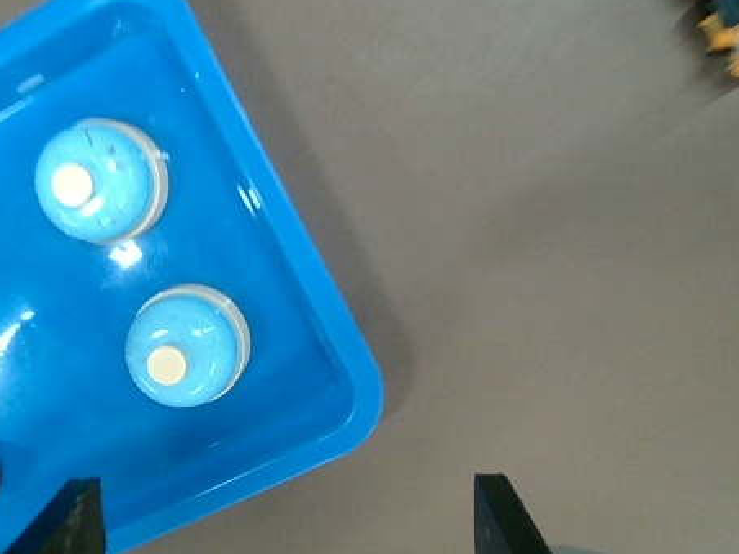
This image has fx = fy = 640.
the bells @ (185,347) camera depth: 12 inches
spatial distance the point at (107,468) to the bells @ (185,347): 4 inches
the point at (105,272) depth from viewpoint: 13 inches
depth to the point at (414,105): 13 inches
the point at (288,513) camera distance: 15 inches
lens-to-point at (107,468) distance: 14 inches
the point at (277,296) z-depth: 13 inches
